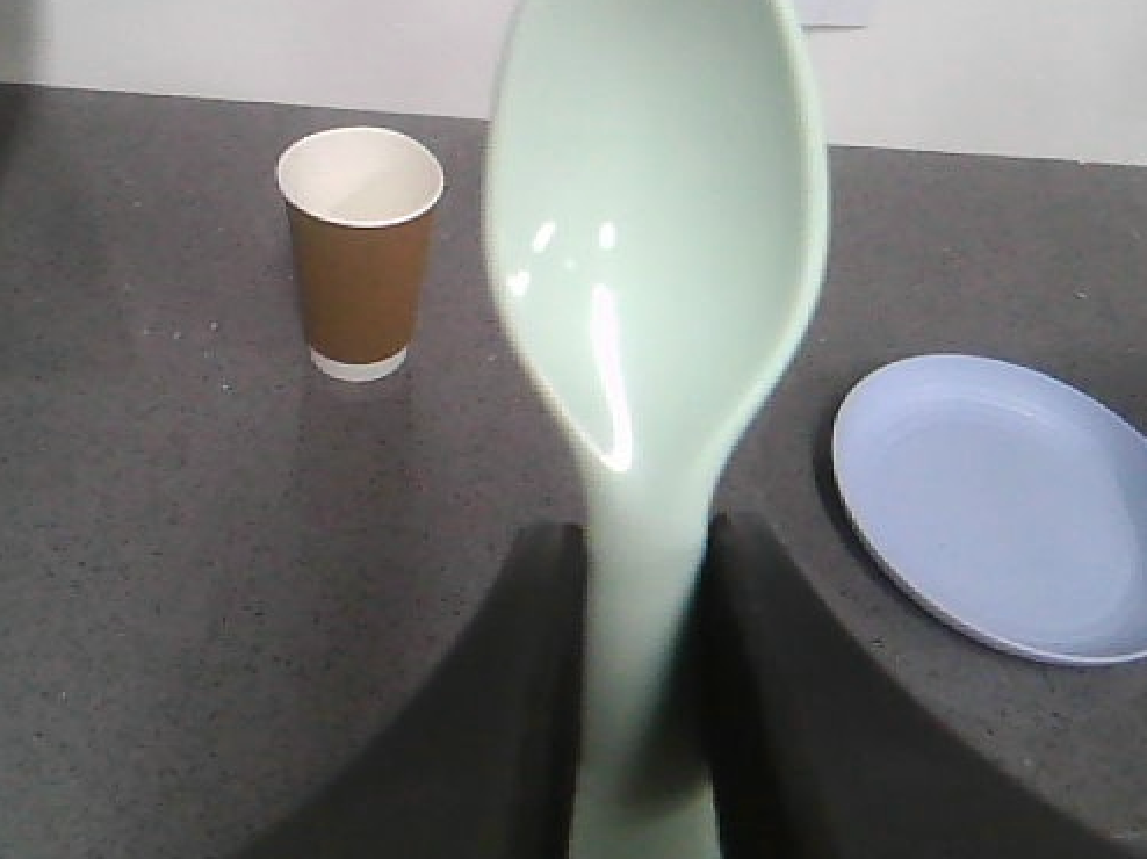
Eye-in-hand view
[INFO] the cup width estimate: 0.07 m
[INFO] object length the cup: 0.15 m
[INFO] estimated depth of the mint-green spoon: 0.13 m
[INFO] distance the cup at <363, 184> to the plate at <1027, 518>: 0.43 m
